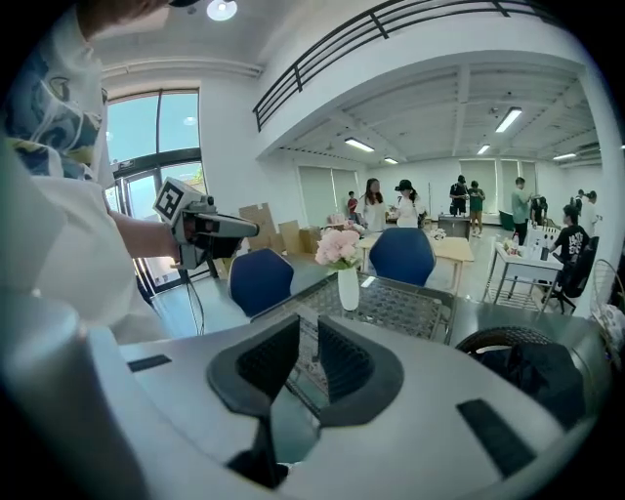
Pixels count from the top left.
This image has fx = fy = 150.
distance camera to the flowers at column 339, row 247 - 0.43 metres
direct distance the point at column 419, row 166–the point at column 275, row 273 - 6.37 metres
depth at the point at column 312, row 149 - 3.87 metres
camera range to the point at column 275, row 273 - 1.02 metres
